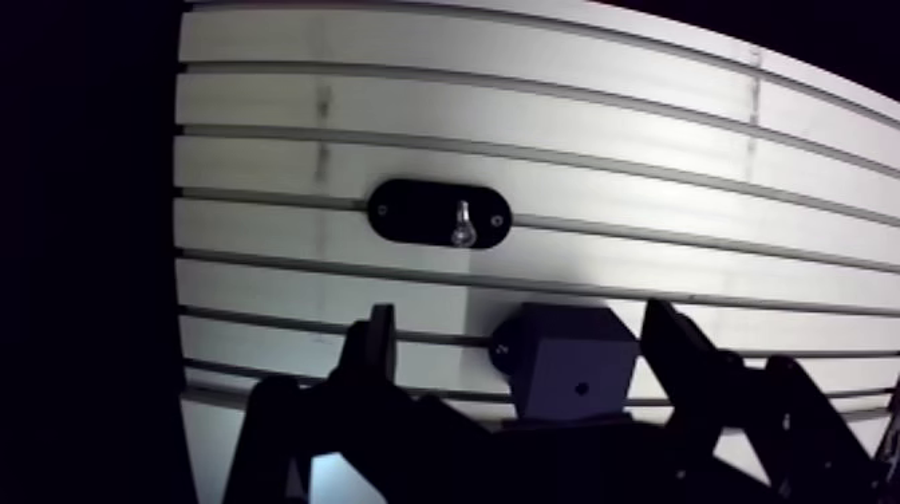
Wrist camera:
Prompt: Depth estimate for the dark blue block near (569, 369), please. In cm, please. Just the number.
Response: 33.2

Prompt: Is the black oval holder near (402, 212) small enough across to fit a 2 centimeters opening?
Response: No

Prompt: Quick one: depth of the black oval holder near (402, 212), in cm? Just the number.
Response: 36.6

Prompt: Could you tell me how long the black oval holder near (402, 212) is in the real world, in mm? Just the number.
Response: 107

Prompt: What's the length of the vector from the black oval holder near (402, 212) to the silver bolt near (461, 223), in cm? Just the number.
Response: 4.5

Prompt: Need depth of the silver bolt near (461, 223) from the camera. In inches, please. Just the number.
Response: 13.8

